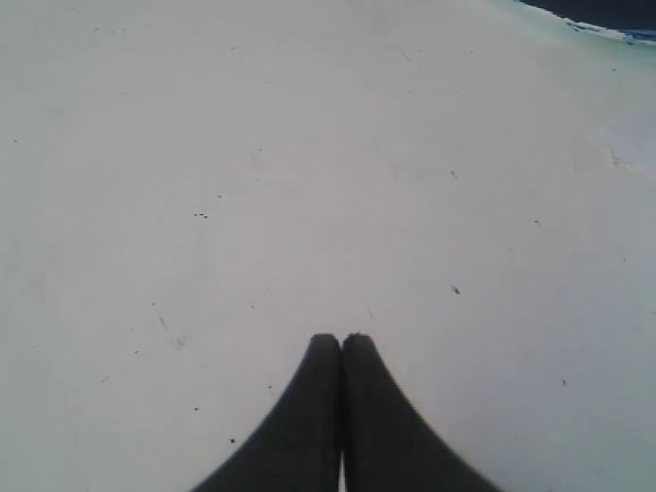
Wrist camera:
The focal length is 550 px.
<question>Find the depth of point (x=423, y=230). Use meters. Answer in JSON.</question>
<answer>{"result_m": 0.272}</answer>
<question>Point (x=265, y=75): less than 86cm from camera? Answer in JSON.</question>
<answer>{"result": true}</answer>
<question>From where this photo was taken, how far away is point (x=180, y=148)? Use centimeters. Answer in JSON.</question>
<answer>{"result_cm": 34.0}</answer>
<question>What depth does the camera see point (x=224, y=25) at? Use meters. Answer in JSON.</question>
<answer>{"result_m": 0.428}</answer>
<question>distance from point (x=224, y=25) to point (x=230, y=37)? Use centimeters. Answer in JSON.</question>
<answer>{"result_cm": 2.0}</answer>
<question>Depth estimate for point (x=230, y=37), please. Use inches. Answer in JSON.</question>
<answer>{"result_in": 16.3}</answer>
